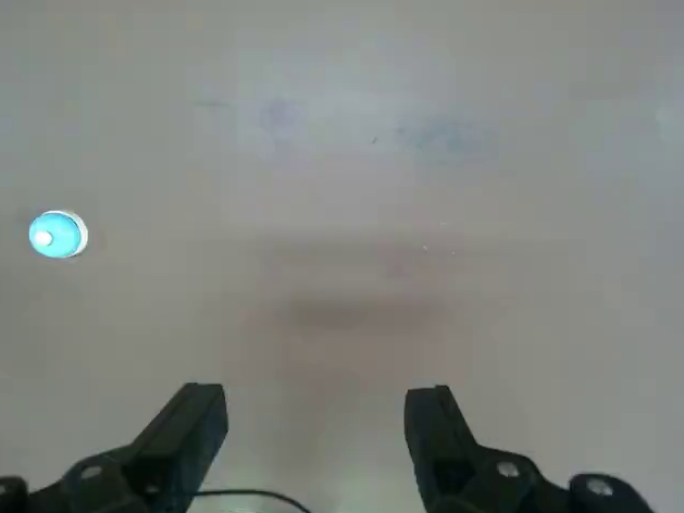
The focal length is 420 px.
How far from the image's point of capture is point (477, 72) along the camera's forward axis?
0.529m

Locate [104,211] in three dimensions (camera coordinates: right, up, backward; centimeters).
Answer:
(-31.6, 6.0, -56.0)

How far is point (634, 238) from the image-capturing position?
57.6 centimetres

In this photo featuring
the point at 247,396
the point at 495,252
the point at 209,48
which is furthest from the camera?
the point at 247,396

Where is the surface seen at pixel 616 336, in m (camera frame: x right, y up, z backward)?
(0.403, -0.118, -0.608)

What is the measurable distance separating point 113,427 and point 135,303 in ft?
0.672

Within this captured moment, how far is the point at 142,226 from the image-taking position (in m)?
0.565

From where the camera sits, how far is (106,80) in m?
0.526

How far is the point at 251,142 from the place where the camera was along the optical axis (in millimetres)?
543

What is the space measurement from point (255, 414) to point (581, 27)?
684 millimetres

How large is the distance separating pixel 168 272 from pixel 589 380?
2.087 ft

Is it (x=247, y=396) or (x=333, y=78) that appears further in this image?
(x=247, y=396)

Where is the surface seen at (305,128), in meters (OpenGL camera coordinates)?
(-0.047, 0.164, -0.540)

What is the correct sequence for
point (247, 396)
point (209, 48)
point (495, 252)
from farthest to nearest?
1. point (247, 396)
2. point (495, 252)
3. point (209, 48)

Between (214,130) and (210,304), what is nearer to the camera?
(214,130)

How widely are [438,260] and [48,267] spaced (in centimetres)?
53.6

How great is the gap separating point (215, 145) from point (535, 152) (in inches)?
16.43

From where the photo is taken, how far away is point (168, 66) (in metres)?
0.523

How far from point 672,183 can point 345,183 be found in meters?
0.443

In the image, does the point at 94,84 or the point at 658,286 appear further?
the point at 658,286

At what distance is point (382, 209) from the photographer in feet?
1.848

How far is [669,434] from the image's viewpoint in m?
0.646

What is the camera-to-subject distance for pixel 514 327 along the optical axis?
602 mm
